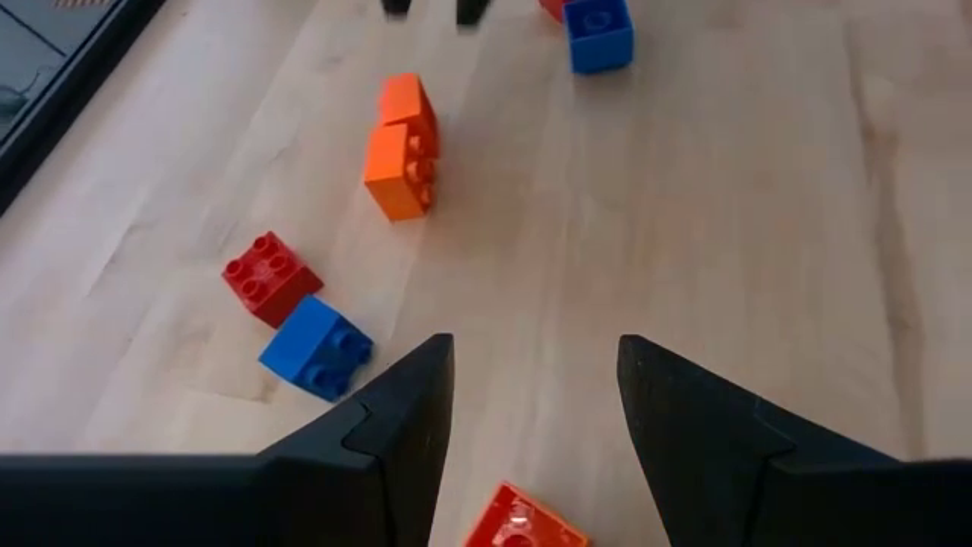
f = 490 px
> Relative to the small blue block @ 319,348, is steering to the right a move away from or toward it?
away from
> Suppose a toss meant for the small orange block @ 518,523 hit the small blue block @ 319,348 instead. Did it go wide to the left or right of the target, as seen by the camera?
left
> Scanning the photo from top to bottom, which of the red block @ 271,280 or the small orange block @ 518,523 would you reach last?
the small orange block
> To widen the gap between the red block @ 271,280 and the small orange block @ 518,523 by moving only the small orange block @ 518,523, should it be shoved left or right in the image?
right
> If the red block @ 271,280 slid straight away from the gripper, which way would it move across this image, left or right?
left
> Rotate this image 180 degrees: would the red block @ 271,280 then appear higher than the small orange block @ 518,523?
no
